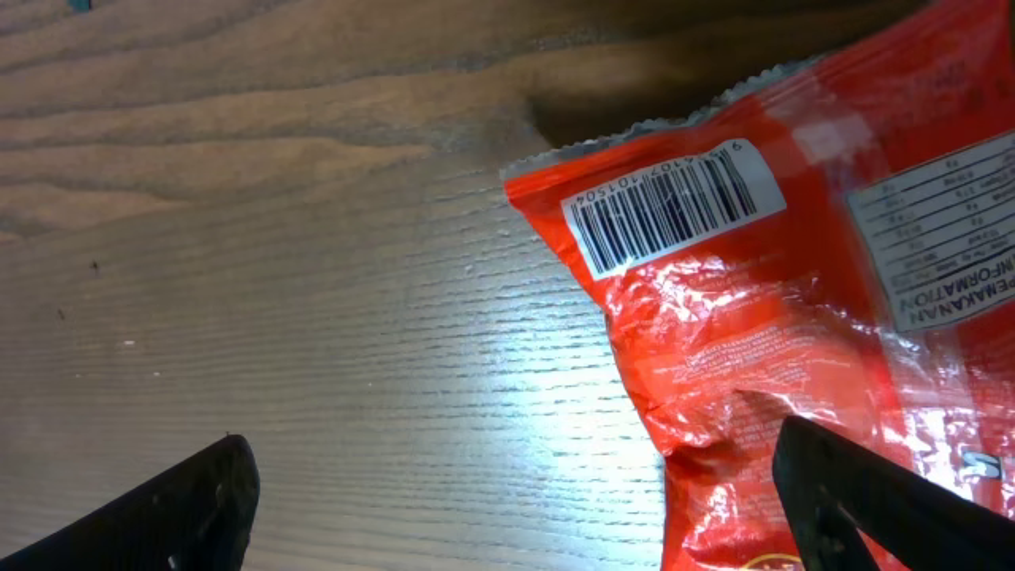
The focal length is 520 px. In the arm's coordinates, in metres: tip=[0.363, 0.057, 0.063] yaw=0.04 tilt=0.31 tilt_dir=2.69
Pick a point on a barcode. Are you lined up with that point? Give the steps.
Barcode: at (692, 197)
Where the gripper would land: (567, 328)
Offset right in the picture ≈ 0.031 m
Offset up in the picture ≈ 0.047 m
Picture right, in the arm's axes = (cos(yaw), sin(yaw)) = (cos(0.04), sin(0.04)) = (0.999, 0.040)
Picture up, in the arm's axes = (-sin(yaw), cos(yaw)) = (-0.040, 0.999)
Move = offset right × picture right + offset up × picture up = 0.031 × (0.999, 0.040) + 0.047 × (-0.040, 0.999) = (0.029, 0.048) m
Goal = tip + move = (0.363, 0.057) + (0.029, 0.048) = (0.392, 0.105) m
Length of the move = √(0.029² + 0.048²) = 0.056 m
Lined up (within 0.02 m)? 0.056 ≥ 0.02, so no
